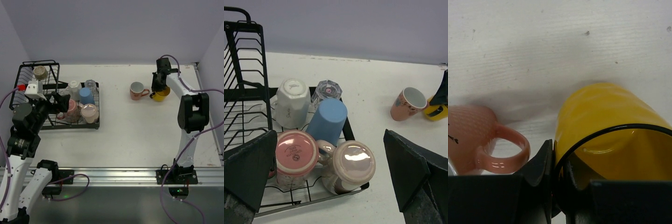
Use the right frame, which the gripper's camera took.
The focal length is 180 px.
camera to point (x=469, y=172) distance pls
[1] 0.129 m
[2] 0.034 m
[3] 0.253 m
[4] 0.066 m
[1] 0.129 m
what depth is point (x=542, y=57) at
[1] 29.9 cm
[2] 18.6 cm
[2] 18.6 cm
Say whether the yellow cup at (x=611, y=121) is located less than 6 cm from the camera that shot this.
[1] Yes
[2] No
[2] No
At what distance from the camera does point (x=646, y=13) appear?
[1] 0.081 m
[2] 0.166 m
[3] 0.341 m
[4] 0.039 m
[2] 0.166 m
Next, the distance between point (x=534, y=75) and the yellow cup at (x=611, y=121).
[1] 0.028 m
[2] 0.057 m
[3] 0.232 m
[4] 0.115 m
[4] 0.115 m
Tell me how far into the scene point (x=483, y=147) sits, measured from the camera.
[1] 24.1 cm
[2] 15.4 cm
[2] 15.4 cm
